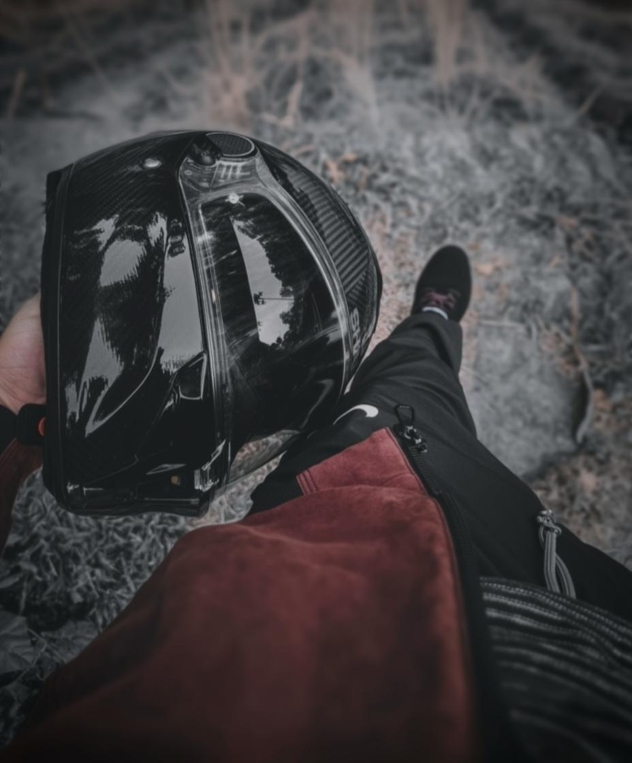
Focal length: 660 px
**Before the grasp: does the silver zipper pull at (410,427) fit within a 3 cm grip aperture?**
Yes.

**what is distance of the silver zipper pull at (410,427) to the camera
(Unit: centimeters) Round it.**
57

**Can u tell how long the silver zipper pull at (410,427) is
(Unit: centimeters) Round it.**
5

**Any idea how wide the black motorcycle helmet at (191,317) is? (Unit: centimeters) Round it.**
27

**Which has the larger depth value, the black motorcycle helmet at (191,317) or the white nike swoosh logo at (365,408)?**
white nike swoosh logo

